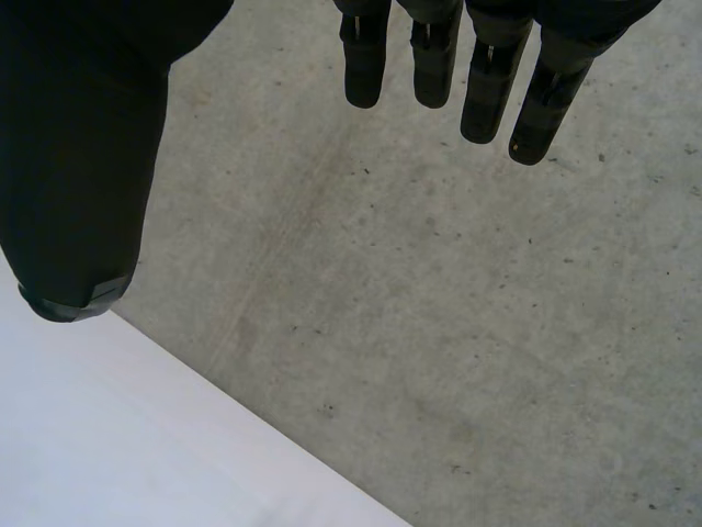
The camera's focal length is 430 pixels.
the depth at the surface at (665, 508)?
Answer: About 56.2 centimeters.
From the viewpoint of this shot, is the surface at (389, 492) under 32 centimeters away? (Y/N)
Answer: N.
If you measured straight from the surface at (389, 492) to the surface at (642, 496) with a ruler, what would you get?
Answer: About 33.8 centimeters.
